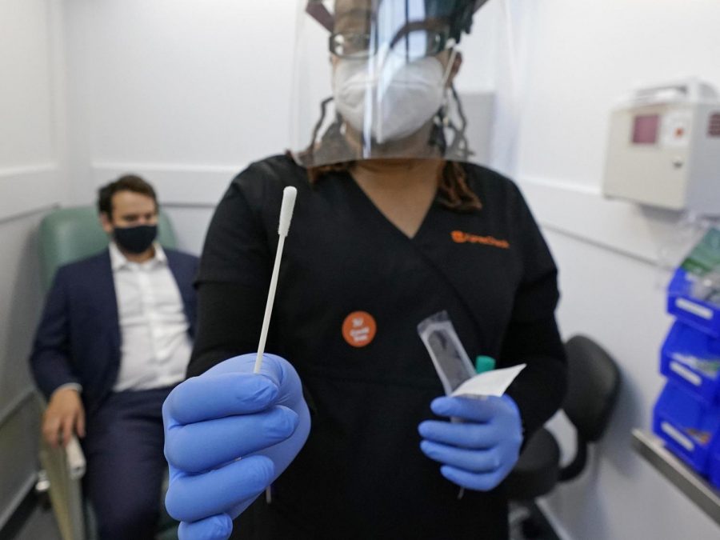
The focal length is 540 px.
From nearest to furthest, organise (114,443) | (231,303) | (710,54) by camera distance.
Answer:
(231,303) < (710,54) < (114,443)

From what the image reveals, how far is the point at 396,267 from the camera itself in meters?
0.71

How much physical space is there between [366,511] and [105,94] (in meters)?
1.97

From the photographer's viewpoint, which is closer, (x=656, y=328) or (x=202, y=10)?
(x=656, y=328)

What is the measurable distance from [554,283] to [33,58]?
1.84m

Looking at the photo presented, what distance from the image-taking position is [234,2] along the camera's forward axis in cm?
204

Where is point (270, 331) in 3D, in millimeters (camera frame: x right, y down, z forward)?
(-117, 80, 708)

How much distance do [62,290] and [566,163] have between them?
1562 millimetres

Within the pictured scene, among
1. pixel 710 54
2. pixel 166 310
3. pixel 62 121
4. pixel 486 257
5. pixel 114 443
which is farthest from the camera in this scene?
pixel 62 121

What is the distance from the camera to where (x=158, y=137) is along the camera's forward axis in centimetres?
213

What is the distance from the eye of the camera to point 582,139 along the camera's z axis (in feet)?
5.20

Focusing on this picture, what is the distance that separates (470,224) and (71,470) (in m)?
1.06

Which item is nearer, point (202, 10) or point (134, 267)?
point (134, 267)

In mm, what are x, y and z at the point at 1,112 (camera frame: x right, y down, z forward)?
(-1048, -460, 1589)

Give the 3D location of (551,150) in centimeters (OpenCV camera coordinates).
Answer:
(63, -39, 178)

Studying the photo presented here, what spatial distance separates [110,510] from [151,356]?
442mm

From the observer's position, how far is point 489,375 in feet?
2.08

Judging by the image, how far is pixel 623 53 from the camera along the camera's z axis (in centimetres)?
138

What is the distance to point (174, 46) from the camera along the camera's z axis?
2.06m

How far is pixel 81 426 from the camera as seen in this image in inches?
54.8

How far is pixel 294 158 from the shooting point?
752mm

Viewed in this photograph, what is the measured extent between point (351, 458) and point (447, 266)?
278 mm

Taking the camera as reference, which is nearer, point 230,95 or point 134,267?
point 134,267
